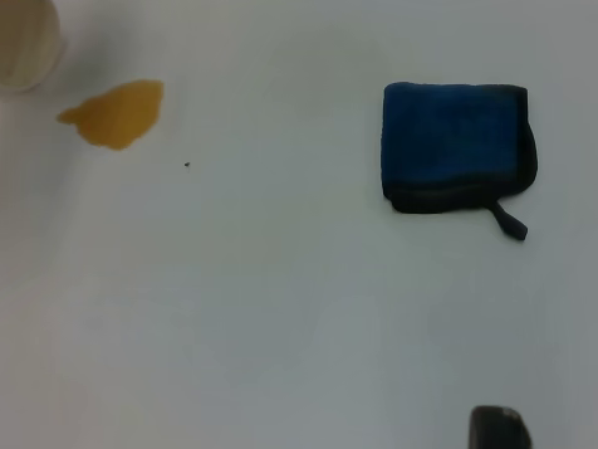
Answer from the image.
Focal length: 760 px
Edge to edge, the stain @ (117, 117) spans 7.1 cm.
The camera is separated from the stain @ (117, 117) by 62.0 cm.
